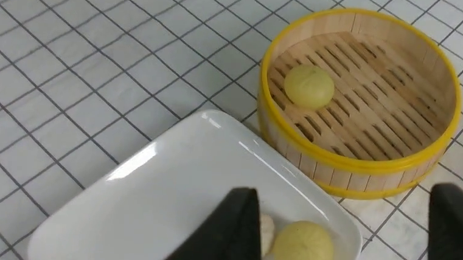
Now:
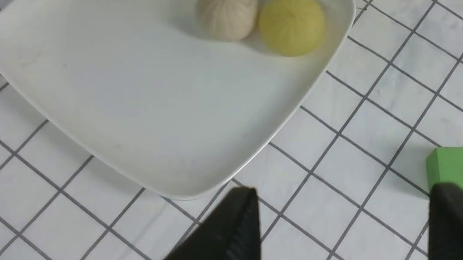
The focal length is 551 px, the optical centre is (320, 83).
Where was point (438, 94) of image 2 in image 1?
out of view
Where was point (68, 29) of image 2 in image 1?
[102, 237]
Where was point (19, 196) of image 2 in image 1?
out of view
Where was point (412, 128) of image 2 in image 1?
out of view
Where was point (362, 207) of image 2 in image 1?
out of view
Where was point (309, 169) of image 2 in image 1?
out of view
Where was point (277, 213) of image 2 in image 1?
out of view
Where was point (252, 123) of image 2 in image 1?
out of view
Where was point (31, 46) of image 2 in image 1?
[67, 252]
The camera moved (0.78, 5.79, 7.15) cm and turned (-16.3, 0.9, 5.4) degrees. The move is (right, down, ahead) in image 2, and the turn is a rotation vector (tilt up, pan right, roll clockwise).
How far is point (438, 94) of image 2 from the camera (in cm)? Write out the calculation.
Match in image 1: out of view, so can't triangulate
Estimated depth ≈ 47.3 cm
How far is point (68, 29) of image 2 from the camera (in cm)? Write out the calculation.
Match in image 1: (102, 237)
Lens distortion: small
Corrected for the turn = (102, 237) rotated by (16.3, -0.9, -5.4) degrees = (109, 96)
Parallax in y = 96 − 29 = 67 px
Pixels from centre = 96 − 83 = 13 px
Depth = (focal length × move down − pixels from centre × move ahead) / parallax = (551 × 5.79 − 13 × 7.15) / 67 = (3190.29 − 92.95) / 67 = 3097.34 / 67 = 46.2 cm
